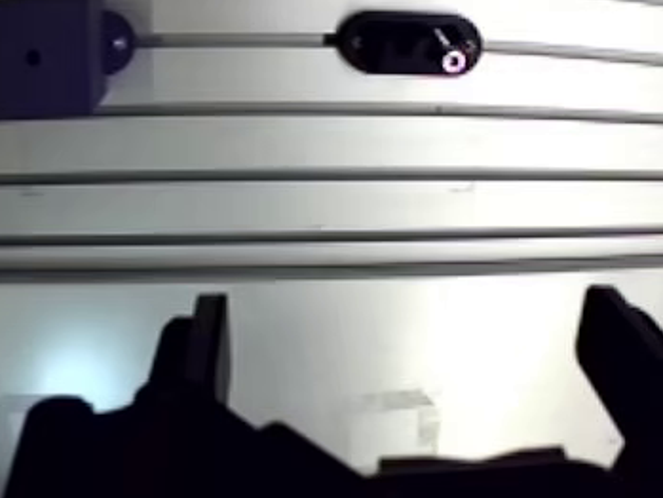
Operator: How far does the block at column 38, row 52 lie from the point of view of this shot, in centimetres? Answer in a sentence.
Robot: The block at column 38, row 52 lies at roughly 42.7 cm from the camera.
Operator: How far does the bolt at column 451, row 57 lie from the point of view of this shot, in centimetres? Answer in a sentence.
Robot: The bolt at column 451, row 57 lies at roughly 50.1 cm from the camera.
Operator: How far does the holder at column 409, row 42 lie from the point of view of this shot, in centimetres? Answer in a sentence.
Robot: The holder at column 409, row 42 lies at roughly 50.0 cm from the camera.
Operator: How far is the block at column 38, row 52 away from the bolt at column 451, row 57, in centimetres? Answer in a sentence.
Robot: In the real scene, the block at column 38, row 52 and the bolt at column 451, row 57 are separated by 28.1 cm, point to point.
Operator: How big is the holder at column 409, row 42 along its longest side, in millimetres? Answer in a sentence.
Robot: At full length, the holder at column 409, row 42 measures close to 114 mm.
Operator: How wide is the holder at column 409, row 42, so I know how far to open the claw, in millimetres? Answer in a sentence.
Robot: The width across the holder at column 409, row 42 works out to 45 mm.
